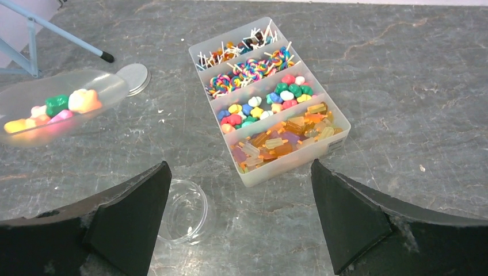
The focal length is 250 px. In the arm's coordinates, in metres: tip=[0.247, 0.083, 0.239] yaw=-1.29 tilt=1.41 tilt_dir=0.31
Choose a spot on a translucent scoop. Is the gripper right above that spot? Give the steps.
Translucent scoop: pixel (26, 95)
Going straight down, the gripper lands at: (268, 231)
Error right in the picture ≈ -0.199 m
Error up in the picture ≈ 0.086 m
Picture right, in the arm's axes = (cos(yaw), sin(yaw)) = (cos(-1.29), sin(-1.29)) = (0.277, -0.961)
Picture up, in the arm's axes = (-sin(yaw), cos(yaw)) = (0.961, 0.277)
Move = error right · picture right + error up · picture up = -0.199 · (0.277, -0.961) + 0.086 · (0.961, 0.277) = (0.028, 0.215) m
Target = tip + move = (0.247, 0.083) + (0.028, 0.215) = (0.275, 0.298) m
Distance to move = √(0.028² + 0.215²) = 0.217 m
Lined up (within 0.02 m)? 0.217 ≥ 0.02, so no
